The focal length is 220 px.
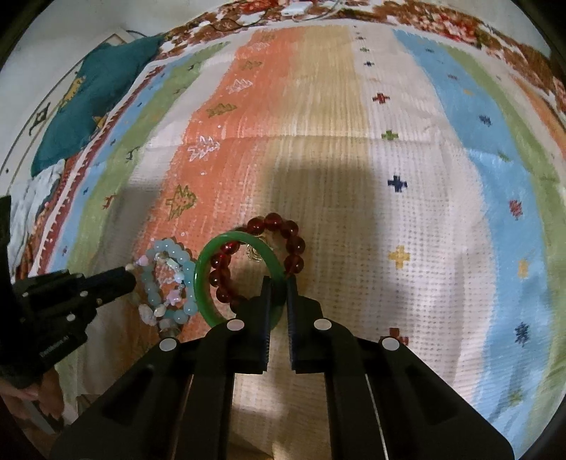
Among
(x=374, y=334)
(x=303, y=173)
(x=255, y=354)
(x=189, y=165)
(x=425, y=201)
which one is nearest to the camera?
(x=255, y=354)

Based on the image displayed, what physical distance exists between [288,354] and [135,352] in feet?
0.466

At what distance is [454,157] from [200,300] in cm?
24.4

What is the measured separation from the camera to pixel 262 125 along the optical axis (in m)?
0.206

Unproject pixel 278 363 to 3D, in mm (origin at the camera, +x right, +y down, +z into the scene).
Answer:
(-2, 85, 121)

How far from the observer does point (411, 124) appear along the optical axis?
0.550ft

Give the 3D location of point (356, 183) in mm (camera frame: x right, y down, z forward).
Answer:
(57, -37, 158)

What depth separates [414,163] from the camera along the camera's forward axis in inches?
6.01

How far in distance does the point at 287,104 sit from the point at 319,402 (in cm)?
27.4

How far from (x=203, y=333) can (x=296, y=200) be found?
122mm

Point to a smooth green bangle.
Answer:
[208, 280]

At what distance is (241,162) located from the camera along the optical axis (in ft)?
0.628

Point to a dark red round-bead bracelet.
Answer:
(286,240)

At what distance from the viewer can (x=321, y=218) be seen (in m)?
0.155

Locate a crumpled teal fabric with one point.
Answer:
(91, 105)

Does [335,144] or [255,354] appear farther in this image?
[335,144]

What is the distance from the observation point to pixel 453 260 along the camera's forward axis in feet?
0.389

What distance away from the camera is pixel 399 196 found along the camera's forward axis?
14.6 centimetres

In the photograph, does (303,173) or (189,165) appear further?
(189,165)

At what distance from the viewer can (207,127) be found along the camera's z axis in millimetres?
227
